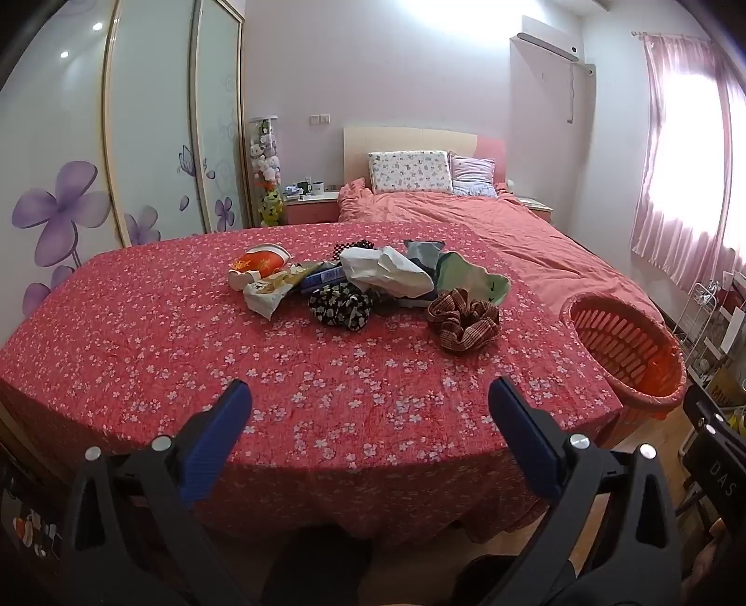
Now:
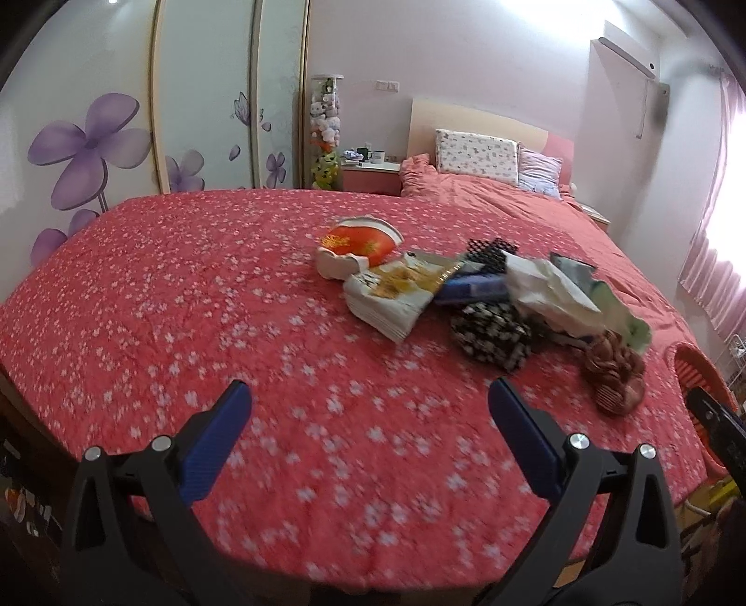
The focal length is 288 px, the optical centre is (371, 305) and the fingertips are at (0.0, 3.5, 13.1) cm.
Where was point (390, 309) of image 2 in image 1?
[265, 299]
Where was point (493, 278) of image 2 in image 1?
[339, 267]
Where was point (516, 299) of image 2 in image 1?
[350, 277]
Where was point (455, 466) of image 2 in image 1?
[299, 388]
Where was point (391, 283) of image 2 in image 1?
[272, 284]
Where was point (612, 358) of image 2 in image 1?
[455, 308]
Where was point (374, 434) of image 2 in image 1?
[250, 373]
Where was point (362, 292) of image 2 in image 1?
[251, 292]
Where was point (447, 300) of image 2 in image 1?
[307, 289]
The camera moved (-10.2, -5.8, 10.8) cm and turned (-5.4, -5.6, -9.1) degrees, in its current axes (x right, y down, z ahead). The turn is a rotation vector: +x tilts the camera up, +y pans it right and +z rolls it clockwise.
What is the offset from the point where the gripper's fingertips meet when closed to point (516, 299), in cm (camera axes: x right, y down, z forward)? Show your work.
In image 1: (350, 277)
Lens distortion: too large to triangulate
Depth ~ 21.2 cm
Right of the camera ~ 11.8 cm
Down from the camera ~ -0.5 cm
Offset = (right, down, depth) - fingertips = (11.8, -0.5, 21.2) - (0.0, 3.5, 13.1) = (11.8, -4.0, 8.1) cm
Would closing now pinch that exact spot? no
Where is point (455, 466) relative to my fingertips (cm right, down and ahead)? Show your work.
In image 1: (299, 388)
Lens distortion: too large to triangulate
Depth ~ 15.5 cm
Right of the camera ~ 5.3 cm
Down from the camera ~ 10.1 cm
Offset = (right, down, depth) - fingertips = (5.3, 10.1, 15.5) - (0.0, 3.5, 13.1) = (5.3, 6.6, 2.4) cm
Would closing now pinch that exact spot? no
